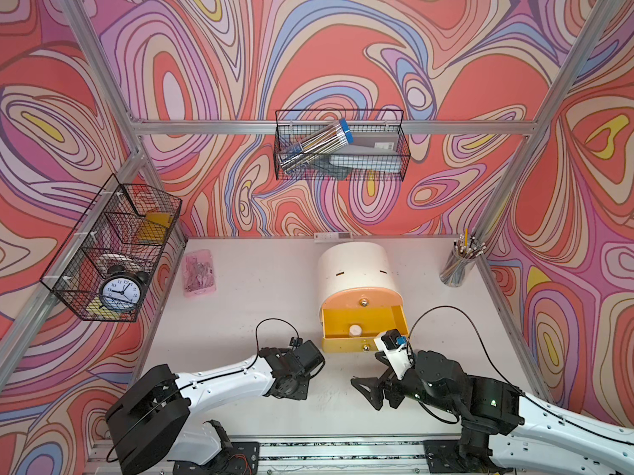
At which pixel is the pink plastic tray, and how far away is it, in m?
(199, 280), 1.073 m
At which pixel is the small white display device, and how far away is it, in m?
(318, 237), 1.214 m
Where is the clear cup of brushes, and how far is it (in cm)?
(459, 265), 100.4 cm
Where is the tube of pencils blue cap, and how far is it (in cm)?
(304, 151), 81.5 cm
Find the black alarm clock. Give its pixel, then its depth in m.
(121, 291), 0.691 m
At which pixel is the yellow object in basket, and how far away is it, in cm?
(153, 229), 79.6 cm
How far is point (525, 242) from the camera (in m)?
0.99
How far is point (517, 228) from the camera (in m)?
1.03
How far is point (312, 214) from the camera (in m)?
1.19
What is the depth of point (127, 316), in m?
0.69
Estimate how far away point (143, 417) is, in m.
0.42
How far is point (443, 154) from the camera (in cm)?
101.0
